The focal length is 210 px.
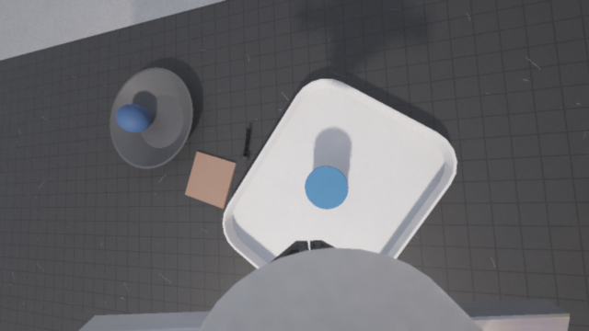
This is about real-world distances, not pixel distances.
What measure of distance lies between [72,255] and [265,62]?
44.6 centimetres

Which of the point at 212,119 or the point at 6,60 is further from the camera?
the point at 6,60

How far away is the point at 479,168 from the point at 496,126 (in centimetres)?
4.7

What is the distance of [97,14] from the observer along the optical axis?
157.1 cm

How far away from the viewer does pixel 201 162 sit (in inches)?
11.48

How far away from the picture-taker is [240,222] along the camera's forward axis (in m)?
0.272

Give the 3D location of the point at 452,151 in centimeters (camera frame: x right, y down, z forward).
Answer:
(15.6, -1.4, 20.3)

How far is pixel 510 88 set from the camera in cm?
21.3

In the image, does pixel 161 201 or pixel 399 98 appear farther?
pixel 161 201

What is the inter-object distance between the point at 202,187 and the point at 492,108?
358mm

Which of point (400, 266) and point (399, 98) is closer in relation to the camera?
point (400, 266)

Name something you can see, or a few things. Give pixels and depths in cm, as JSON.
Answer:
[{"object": "tile", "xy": [211, 179], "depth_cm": 28.6}, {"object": "cylinder", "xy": [326, 188], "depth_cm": 20.4}, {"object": "bolt", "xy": [246, 145], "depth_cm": 27.2}, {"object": "plate", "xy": [165, 118], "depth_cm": 30.9}, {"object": "tray", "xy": [372, 162], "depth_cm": 23.8}, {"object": "ball", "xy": [133, 118], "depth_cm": 27.9}]

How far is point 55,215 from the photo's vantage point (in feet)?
1.173

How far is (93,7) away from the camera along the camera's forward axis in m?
1.584

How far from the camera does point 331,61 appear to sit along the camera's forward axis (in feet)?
0.849

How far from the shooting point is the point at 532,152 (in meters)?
0.206

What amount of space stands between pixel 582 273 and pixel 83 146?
0.663 m

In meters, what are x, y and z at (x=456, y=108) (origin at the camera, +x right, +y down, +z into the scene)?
(0.177, -0.063, 0.224)
